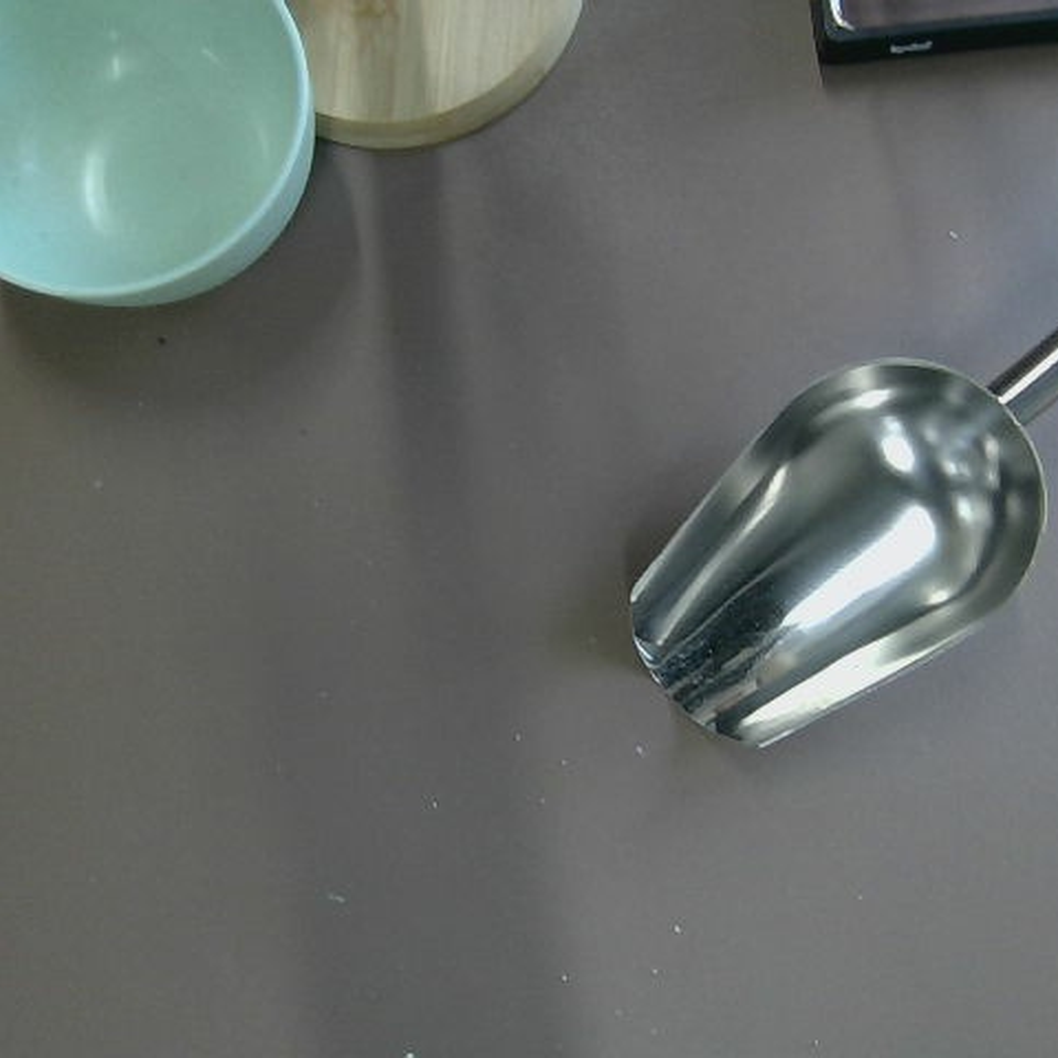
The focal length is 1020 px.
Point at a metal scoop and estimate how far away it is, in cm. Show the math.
Location: (876, 523)
Endpoints: (869, 364), (1033, 551)
Apparent size = sqrt((1033 - 869)^2 + (551 - 364)^2) = 249 px
Physical size ≈ 8.0 cm
Depth = focal length * physical size / apparent size = 1020 * 8.0 / 249 = 32.8 cm
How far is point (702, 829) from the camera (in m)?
0.360
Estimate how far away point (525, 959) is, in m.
0.356
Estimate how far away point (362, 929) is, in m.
0.357
